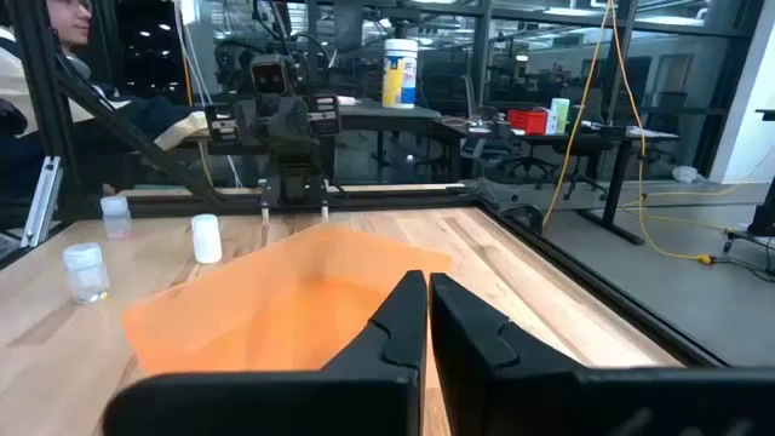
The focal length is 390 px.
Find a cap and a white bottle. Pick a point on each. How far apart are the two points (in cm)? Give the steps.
Cap: at (81, 256), depth: about 40.9 cm
White bottle: at (116, 218), depth: about 57.8 cm
Offset across the image: about 9.2 cm
Depth offset = 57.8 - 40.9 = 16.9 cm
Distance = sqrt(offset across the image^2 + depth offset^2) = sqrt(9.2^2 + 16.9^2) = 19.2 cm
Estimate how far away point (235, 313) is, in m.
0.389
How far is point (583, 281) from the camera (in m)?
0.509
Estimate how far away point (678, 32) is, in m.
3.676
